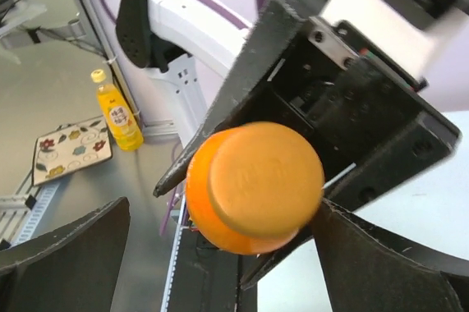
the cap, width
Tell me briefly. Something like 54 millimetres.
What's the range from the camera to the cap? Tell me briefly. It's roughly 113 millimetres from the lens.
